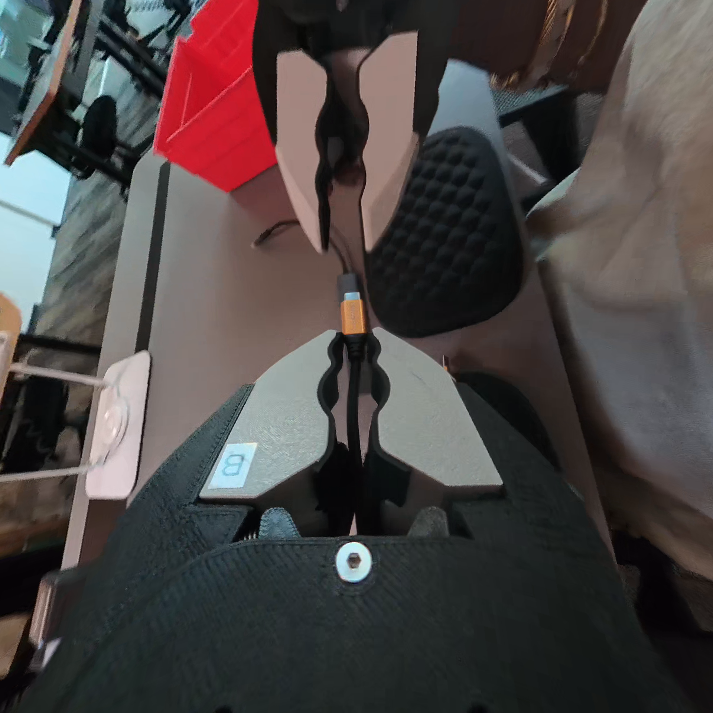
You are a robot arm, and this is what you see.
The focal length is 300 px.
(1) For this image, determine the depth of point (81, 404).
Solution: 238.6 cm.
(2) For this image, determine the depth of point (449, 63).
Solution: 30.1 cm.
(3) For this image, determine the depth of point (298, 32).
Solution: 14.5 cm.
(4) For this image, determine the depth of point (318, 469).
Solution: 6.9 cm.
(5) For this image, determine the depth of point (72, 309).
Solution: 300.0 cm.
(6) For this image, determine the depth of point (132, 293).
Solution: 58.6 cm.
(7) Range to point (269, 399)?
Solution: 8.9 cm.
